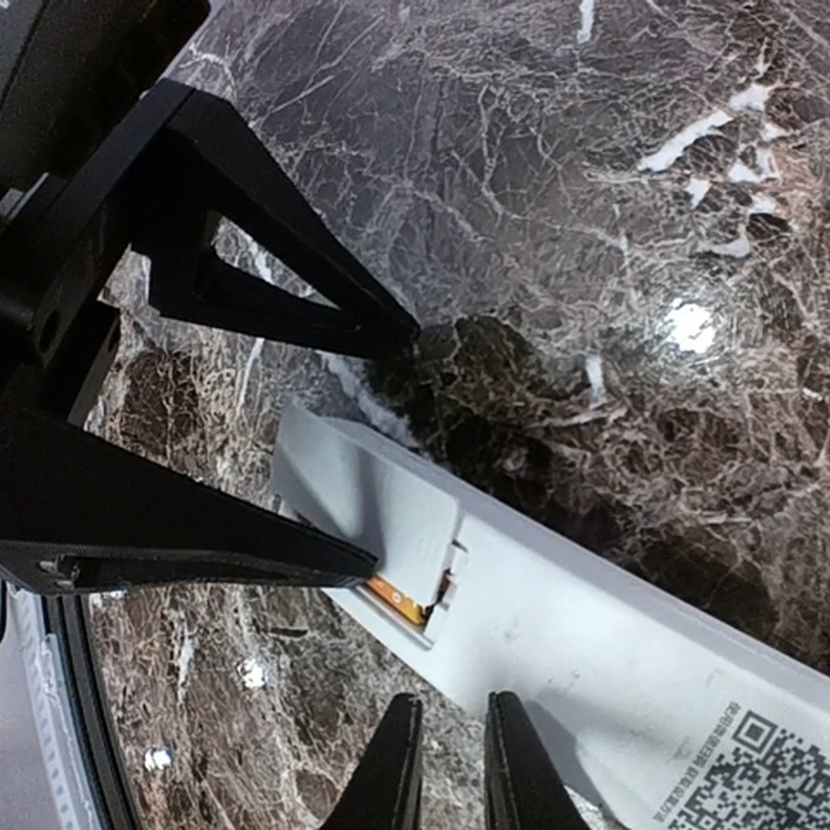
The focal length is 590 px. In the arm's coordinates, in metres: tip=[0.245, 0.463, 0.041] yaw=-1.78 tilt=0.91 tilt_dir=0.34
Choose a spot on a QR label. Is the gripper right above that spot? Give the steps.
QR label: pixel (768, 782)
Where the gripper would land: (456, 717)
Error right in the picture ≈ 0.052 m
Error up in the picture ≈ -0.009 m
Picture right, in the arm's axes = (cos(yaw), sin(yaw)) = (cos(-1.78), sin(-1.78)) = (-0.208, -0.978)
Picture up, in the arm's axes = (-sin(yaw), cos(yaw)) = (0.978, -0.208)
Move = error right · picture right + error up · picture up = 0.052 · (-0.208, -0.978) + (-0.009) · (0.978, -0.208) = (-0.020, -0.049) m
Goal = tip + move = (0.245, 0.463) + (-0.020, -0.049) = (0.225, 0.414) m
Distance to move = √((-0.020)² + (-0.049)²) = 0.053 m
Lined up (within 0.02 m)? 0.053 ≥ 0.02, so no
